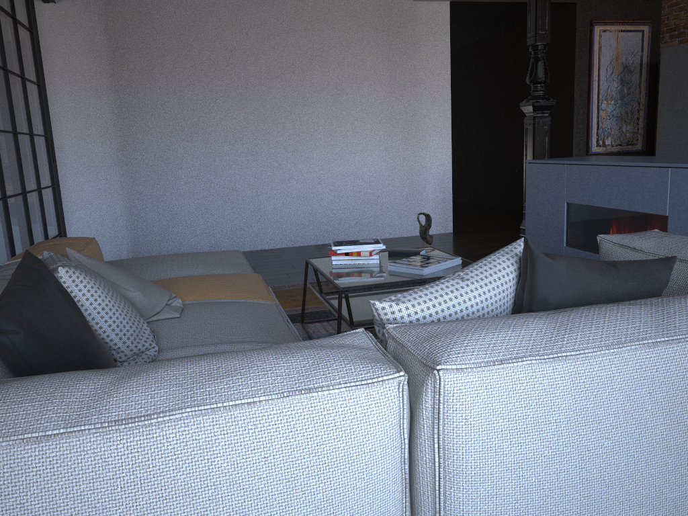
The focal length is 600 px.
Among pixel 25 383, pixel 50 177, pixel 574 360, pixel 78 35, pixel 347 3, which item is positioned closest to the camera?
pixel 25 383

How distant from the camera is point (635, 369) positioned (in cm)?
109

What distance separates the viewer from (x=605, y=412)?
1.07 m

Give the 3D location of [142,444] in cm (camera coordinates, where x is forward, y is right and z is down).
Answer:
(89, -30, 27)

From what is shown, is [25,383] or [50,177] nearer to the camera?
[25,383]

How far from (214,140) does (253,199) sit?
0.69m

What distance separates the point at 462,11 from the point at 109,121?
13.1 ft

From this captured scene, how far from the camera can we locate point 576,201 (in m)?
3.84

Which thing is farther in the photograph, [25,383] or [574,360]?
[574,360]

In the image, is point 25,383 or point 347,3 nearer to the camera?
point 25,383

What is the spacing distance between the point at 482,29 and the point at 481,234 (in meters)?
3.18

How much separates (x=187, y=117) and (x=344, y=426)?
526 cm

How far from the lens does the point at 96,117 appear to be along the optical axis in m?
5.52

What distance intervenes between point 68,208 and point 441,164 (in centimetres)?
378

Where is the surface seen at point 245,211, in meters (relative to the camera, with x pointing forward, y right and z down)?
(6.01, -0.99, -0.51)

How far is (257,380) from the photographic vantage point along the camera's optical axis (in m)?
0.97

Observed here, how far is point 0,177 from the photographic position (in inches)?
131

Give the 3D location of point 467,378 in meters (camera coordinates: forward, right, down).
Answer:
(1.01, 0.21, 0.20)

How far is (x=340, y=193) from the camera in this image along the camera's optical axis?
6232 mm

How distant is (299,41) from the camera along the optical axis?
5.86 m

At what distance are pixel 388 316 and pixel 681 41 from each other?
22.7 ft

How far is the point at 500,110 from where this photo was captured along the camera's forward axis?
27.3 feet

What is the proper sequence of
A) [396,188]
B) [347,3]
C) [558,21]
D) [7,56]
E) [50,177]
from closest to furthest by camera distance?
[7,56] < [50,177] < [347,3] < [396,188] < [558,21]
